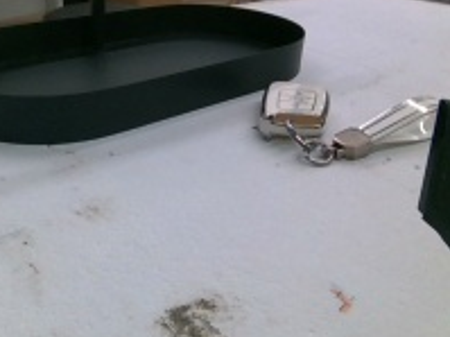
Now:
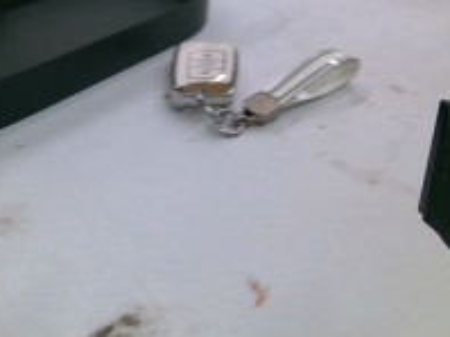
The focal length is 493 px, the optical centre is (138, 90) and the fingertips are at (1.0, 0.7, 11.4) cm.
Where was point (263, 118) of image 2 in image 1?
[354, 152]
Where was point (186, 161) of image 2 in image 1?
[272, 181]
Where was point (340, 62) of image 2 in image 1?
[433, 109]
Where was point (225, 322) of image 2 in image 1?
[305, 320]
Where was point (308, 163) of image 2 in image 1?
[401, 197]
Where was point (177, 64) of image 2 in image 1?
[267, 98]
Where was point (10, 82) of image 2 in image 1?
[108, 95]
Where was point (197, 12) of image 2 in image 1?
[289, 59]
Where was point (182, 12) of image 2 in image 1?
[272, 57]
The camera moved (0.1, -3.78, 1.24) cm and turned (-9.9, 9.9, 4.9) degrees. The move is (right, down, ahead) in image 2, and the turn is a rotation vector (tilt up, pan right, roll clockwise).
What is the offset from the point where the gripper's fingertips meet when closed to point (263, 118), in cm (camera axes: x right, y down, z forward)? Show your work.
Same point in image 1: (354, 152)
Lens distortion: small
With the camera's turn undone = (354, 152) rotated by (9.9, -9.9, -4.9) degrees = (259, 51)
Parallax in y = 51 − 118 = -67 px
Pixels from centre = 51 − 90 = -39 px
Depth = (focal length × move down − pixels from centre × move ahead) ÷ parallax = (493 × (-3.78) − (-39) × 1.24) ÷ (-67) = (-1863.54 − (-48.36)) ÷ (-67) = -1815.18 ÷ (-67) = 27.1 cm
Right of the camera = (x − centre x) × depth ÷ focal length = (263 − 138) × 27.1 ÷ 493 = 6.9 cm
Down from the camera = (y − centre y) × depth ÷ focal length = (118 − 90) × 27.1 ÷ 493 = 1.5 cm
Offset = (right, down, depth) − fingertips = (6.9, 1.5, 27.1) − (1.0, 0.7, 11.4) = (5.9, 0.8, 15.7) cm
Between the fingers? no
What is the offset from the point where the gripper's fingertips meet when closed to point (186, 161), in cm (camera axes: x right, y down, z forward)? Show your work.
Same point in image 1: (272, 181)
Lens distortion: small
With the camera's turn undone = (272, 181) rotated by (9.9, -9.9, -4.9) degrees = (186, 86)
Parallax in y = 86 − 161 = -75 px
Pixels from centre = 86 − 90 = -4 px
Depth = (focal length × move down − pixels from centre × move ahead) ÷ parallax = (493 × (-3.78) − (-4) × 1.24) ÷ (-75) = (-1863.54 − (-4.96)) ÷ (-75) = -1858.58 ÷ (-75) = 24.8 cm
Right of the camera = (x − centre x) × depth ÷ focal length = (186 − 138) × 24.8 ÷ 493 = 2.4 cm
Down from the camera = (y − centre y) × depth ÷ focal length = (161 − 90) × 24.8 ÷ 493 = 3.6 cm
Offset = (right, down, depth) − fingertips = (2.4, 3.6, 24.8) − (1.0, 0.7, 11.4) = (1.4, 2.9, 13.4) cm
Between the fingers? no
